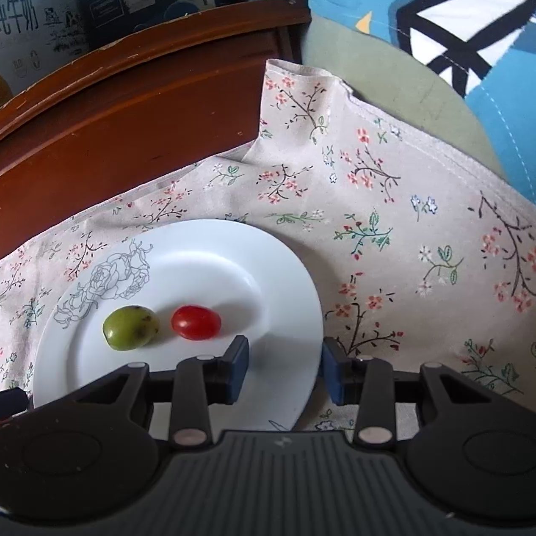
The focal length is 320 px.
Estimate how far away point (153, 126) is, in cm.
26.6
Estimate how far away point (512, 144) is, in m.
0.093
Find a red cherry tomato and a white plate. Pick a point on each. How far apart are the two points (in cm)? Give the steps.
Red cherry tomato: pixel (195, 322), depth ~ 17.5 cm
White plate: pixel (228, 267), depth ~ 21.4 cm
Gap across the image ~ 3.5 cm
Depth gap = 21.4 - 17.5 = 3.9 cm
Straight-line distance = sqrt(gap across the image**2 + depth gap**2) = sqrt(3.5**2 + 3.9**2) = 5.2 cm
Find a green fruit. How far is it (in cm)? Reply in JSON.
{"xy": [132, 326], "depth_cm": 17.4}
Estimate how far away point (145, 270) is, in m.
0.227
